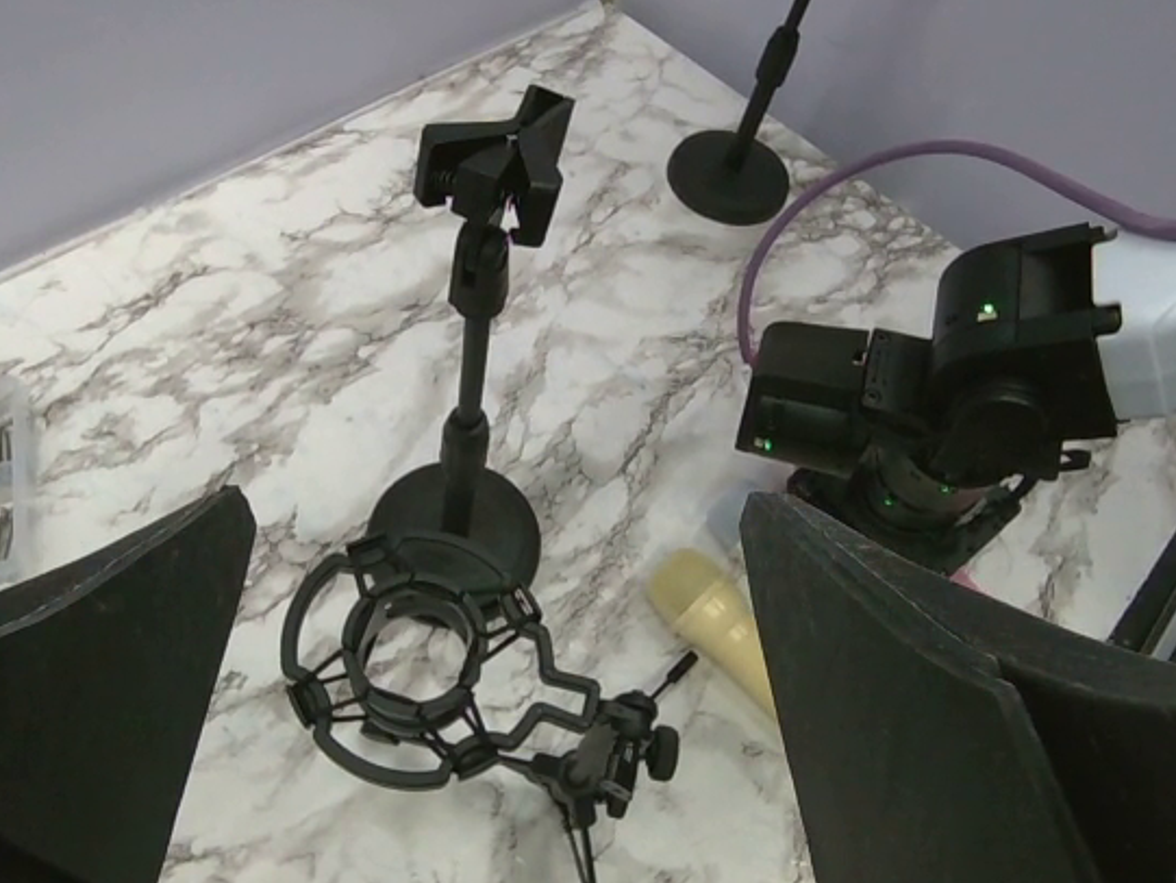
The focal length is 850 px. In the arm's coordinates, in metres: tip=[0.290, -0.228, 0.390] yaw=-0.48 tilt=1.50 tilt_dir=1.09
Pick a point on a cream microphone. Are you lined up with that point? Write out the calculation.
Cream microphone: pixel (694, 594)
Going straight down, the gripper lands at: (459, 768)
Gap right in the image ≈ 0.135 m
Gap up in the image ≈ 0.132 m
Image right, in the arm's axes = (cos(yaw), sin(yaw)) = (cos(-0.48), sin(-0.48)) = (0.887, -0.462)
Image up, in the arm's axes = (-sin(yaw), cos(yaw)) = (0.462, 0.887)
Move = gap right * image right + gap up * image up = 0.135 * (0.887, -0.462) + 0.132 * (0.462, 0.887) = (0.181, 0.055) m
Target = tip + move = (0.290, -0.228) + (0.181, 0.055) = (0.471, -0.173) m
Length of the move = sqrt(0.181^2 + 0.055^2) = 0.189 m
Lined up (within 0.02 m)? 0.189 >= 0.02, so no
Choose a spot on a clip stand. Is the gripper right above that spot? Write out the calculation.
Clip stand: pixel (492, 166)
Going straight down, the gripper lands at: (459, 768)
Gap right in the image ≈ -0.003 m
Gap up in the image ≈ 0.158 m
Image right, in the arm's axes = (cos(yaw), sin(yaw)) = (cos(-0.48), sin(-0.48)) = (0.887, -0.462)
Image up, in the arm's axes = (-sin(yaw), cos(yaw)) = (0.462, 0.887)
Move = gap right * image right + gap up * image up = -0.003 * (0.887, -0.462) + 0.158 * (0.462, 0.887) = (0.070, 0.142) m
Target = tip + move = (0.290, -0.228) + (0.070, 0.142) = (0.360, -0.086) m
Length of the move = sqrt(0.070^2 + 0.142^2) = 0.158 m
Lined up (within 0.02 m)? 0.158 >= 0.02, so no
